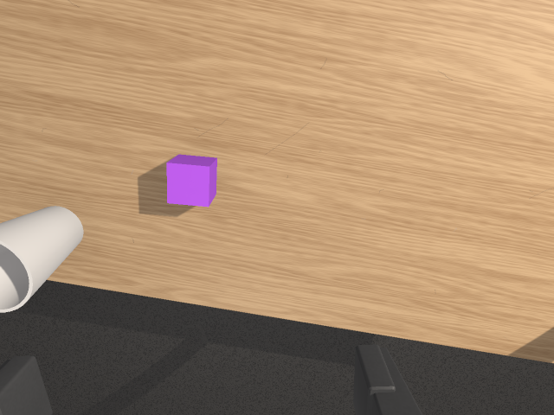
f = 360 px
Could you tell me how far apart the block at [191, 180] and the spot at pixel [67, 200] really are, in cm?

15.6 cm

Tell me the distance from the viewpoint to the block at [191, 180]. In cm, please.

33.2 cm

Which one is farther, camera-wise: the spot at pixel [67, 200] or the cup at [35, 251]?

the spot at pixel [67, 200]

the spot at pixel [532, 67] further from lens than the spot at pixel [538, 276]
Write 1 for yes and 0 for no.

0

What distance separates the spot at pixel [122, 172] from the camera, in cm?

37.2 cm

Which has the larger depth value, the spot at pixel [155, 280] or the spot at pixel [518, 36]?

the spot at pixel [155, 280]

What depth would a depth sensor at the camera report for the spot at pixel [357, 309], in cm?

42.3 cm

